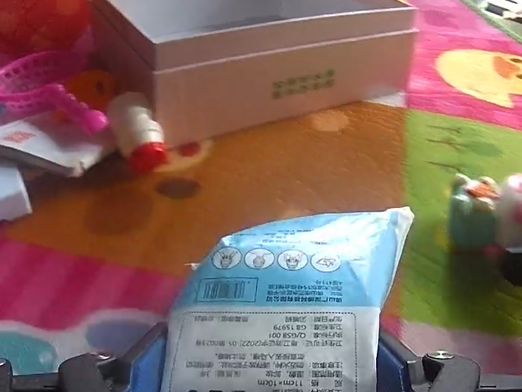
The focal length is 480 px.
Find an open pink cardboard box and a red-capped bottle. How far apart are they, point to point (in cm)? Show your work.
Open pink cardboard box: at (286, 93), depth ≈ 30.2 cm
Red-capped bottle: at (137, 125), depth ≈ 25.6 cm
Gap across the image ≈ 8.8 cm
Depth gap = 30.2 − 25.6 = 4.6 cm
Straight-line distance = √(gap across the image² + depth gap²) = √(8.8² + 4.6²) = 9.9 cm
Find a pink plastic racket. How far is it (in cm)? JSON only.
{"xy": [34, 86], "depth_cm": 32.1}
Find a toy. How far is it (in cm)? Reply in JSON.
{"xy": [518, 216], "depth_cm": 19.7}
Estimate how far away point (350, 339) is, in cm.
11.8
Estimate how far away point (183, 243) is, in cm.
22.5
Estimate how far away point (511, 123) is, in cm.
33.0
